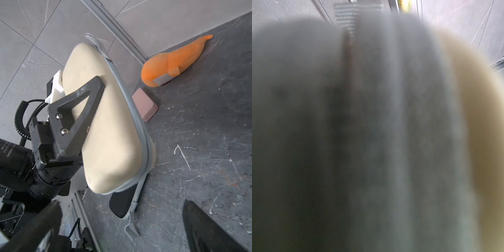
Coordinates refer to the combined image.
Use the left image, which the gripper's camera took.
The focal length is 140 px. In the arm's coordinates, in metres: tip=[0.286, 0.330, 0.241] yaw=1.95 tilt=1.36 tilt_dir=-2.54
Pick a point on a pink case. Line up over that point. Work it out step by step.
Pink case: pixel (145, 104)
Going straight down, the gripper lands at: (237, 248)
Gap right in the image ≈ -0.092 m
Gap up in the image ≈ 0.377 m
Image right, in the arm's axes = (cos(yaw), sin(yaw)) = (cos(1.95), sin(1.95)) = (-0.370, 0.929)
Image up, in the arm's axes = (-sin(yaw), cos(yaw)) = (-0.929, -0.370)
Move = gap right × image right + gap up × image up = -0.092 × (-0.370, 0.929) + 0.377 × (-0.929, -0.370) = (-0.316, -0.225) m
Target = tip + move = (0.286, 0.330) + (-0.316, -0.225) = (-0.030, 0.105) m
Length of the move = √((-0.316)² + (-0.225)²) = 0.388 m
Lined up before moving (within 0.02 m)? 0.388 ≥ 0.02, so no
